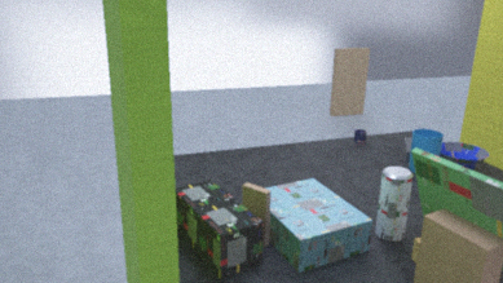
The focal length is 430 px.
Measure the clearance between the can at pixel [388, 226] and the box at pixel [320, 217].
Approximately 4 centimeters
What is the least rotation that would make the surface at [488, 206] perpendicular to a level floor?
Approximately 23°
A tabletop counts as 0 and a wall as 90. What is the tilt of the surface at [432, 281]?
Approximately 90°
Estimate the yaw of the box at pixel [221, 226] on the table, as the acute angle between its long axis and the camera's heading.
Approximately 32°
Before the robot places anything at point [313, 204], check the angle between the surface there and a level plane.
Approximately 0°
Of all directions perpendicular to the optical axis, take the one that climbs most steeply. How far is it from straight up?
Approximately 20°
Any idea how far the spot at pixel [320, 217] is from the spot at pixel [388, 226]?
Approximately 14 centimeters
